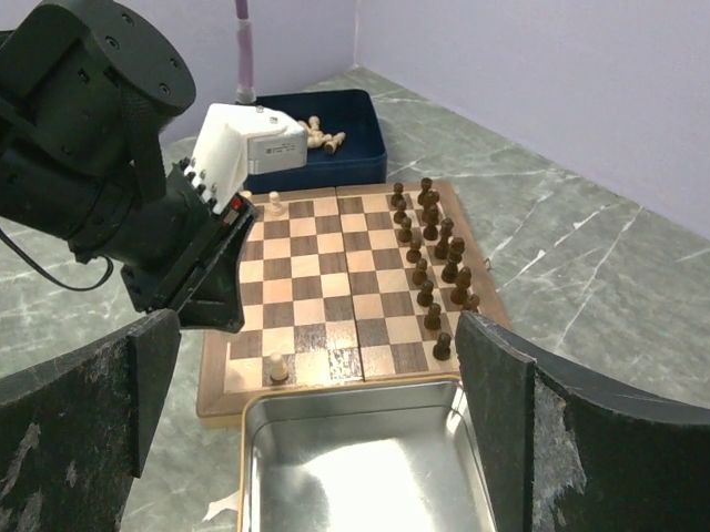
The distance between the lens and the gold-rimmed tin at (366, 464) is 0.387 meters.
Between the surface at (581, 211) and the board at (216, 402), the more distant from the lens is the surface at (581, 211).
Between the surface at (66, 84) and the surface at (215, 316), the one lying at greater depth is the surface at (215, 316).
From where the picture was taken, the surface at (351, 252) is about 0.522 meters away.
